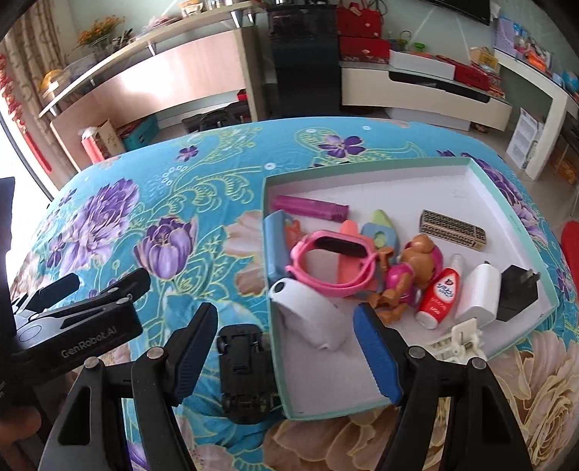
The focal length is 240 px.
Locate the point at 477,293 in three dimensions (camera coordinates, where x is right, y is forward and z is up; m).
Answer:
(0.145, 0.132, -0.042)

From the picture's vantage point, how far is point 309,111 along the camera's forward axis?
3.773ft

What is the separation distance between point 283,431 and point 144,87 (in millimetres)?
1724

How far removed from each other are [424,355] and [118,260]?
318 mm

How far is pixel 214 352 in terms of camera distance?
167mm

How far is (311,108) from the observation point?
113.4 centimetres

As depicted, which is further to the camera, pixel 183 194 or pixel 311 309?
pixel 183 194

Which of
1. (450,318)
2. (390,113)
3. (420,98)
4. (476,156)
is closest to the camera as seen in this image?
(450,318)

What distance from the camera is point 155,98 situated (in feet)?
3.79

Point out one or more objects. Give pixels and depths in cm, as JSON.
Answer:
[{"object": "tray", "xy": [361, 172], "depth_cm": 25.8}, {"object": "black toy car", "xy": [245, 372], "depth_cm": 13.9}]

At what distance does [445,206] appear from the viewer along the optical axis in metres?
0.23

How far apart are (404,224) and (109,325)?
0.858 ft

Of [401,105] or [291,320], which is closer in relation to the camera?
[291,320]

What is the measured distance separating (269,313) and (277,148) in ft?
0.81

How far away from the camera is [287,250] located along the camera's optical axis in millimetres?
181

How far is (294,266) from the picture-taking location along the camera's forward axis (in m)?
0.16

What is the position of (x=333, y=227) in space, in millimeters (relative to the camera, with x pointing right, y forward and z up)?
(45, 233, 8)

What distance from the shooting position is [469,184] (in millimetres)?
252
